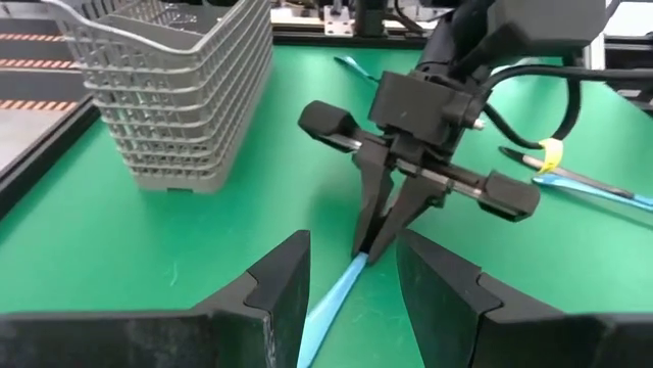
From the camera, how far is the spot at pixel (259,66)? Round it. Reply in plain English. The z-distance from the camera to the spot at pixel (259,66) is 17 inches.
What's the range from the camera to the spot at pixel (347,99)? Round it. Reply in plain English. The camera sees the spot at pixel (347,99) at a depth of 18 inches.
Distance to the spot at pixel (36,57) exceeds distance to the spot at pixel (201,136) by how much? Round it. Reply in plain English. Relative to the spot at pixel (201,136), the spot at pixel (36,57) is further back by 86 inches.
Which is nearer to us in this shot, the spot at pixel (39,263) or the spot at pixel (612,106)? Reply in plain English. Of the spot at pixel (39,263) and the spot at pixel (612,106), the shallower in depth is the spot at pixel (39,263).
